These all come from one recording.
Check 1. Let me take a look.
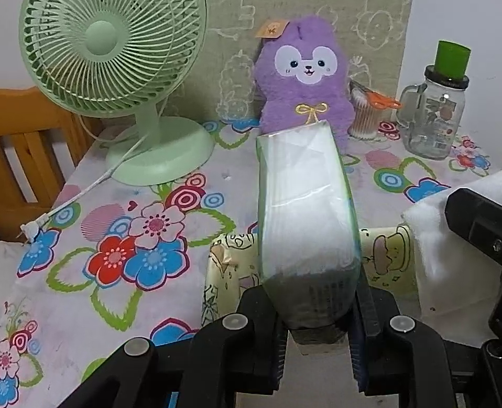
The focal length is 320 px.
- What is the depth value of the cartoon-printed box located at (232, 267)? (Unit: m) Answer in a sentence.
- The depth is 0.224m.
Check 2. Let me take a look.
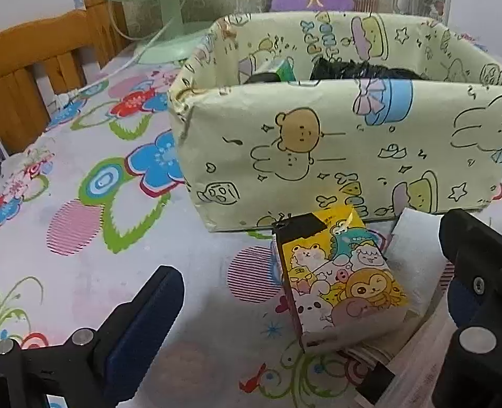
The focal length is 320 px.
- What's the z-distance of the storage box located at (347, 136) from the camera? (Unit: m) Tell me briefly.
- Maybe 0.140m.
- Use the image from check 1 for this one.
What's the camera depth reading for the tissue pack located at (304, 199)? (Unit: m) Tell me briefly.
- Roughly 0.079m from the viewpoint.
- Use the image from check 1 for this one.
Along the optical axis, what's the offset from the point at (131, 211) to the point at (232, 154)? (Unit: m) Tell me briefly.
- About 0.092m.
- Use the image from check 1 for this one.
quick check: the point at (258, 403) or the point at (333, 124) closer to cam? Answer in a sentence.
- The point at (258, 403) is nearer.
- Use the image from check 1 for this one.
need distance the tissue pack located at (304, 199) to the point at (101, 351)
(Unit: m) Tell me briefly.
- About 0.264m apart.
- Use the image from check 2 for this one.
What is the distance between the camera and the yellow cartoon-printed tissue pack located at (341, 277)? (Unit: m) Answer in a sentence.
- The yellow cartoon-printed tissue pack located at (341, 277) sits about 0.140m away.
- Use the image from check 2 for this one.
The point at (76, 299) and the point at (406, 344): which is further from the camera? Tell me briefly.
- The point at (76, 299), by depth.
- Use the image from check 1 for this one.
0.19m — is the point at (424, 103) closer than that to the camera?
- no
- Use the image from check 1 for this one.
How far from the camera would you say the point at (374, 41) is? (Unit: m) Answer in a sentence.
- I'd say 0.464m.
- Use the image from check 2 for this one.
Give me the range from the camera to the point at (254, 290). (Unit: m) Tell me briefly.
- Roughly 0.176m from the viewpoint.
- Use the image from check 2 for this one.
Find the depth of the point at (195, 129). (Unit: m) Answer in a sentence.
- The camera is 0.142m from the point at (195, 129).
